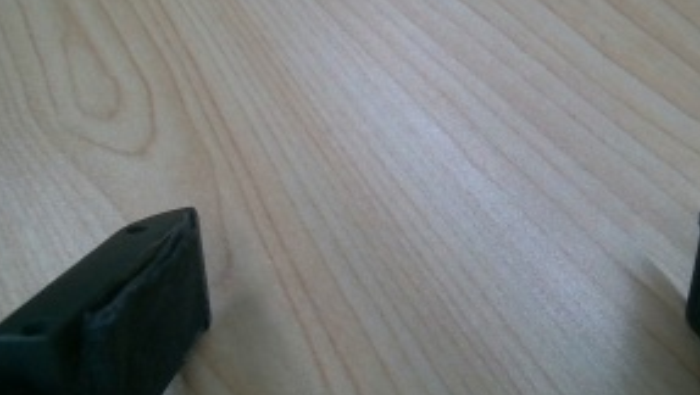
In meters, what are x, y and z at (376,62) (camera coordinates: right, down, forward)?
(0.007, -0.032, 0.125)

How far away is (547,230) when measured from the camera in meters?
0.103

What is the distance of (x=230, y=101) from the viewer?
12.3 cm

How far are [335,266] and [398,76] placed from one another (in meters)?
0.048

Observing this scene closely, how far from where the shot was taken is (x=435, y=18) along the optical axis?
0.426 ft

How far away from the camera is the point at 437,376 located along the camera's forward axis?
93 mm

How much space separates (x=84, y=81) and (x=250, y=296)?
0.068m

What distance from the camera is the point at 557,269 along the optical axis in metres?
0.099

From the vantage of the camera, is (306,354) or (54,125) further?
(54,125)

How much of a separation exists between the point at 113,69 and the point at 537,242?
0.105 metres

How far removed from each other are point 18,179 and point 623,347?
12.6 cm

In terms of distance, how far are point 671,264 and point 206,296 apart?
0.088 metres

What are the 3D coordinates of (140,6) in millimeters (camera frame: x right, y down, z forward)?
(-53, -49, 139)

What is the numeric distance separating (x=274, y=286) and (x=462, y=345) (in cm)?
3.7

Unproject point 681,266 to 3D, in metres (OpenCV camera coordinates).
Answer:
(0.064, 0.014, 0.097)

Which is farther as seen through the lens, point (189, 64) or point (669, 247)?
point (189, 64)

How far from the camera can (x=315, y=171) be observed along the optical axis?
11.3 centimetres

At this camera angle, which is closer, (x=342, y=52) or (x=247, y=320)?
(x=247, y=320)

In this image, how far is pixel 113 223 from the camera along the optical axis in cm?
11.1

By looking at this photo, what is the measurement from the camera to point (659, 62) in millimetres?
119

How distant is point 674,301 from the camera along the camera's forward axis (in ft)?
0.310
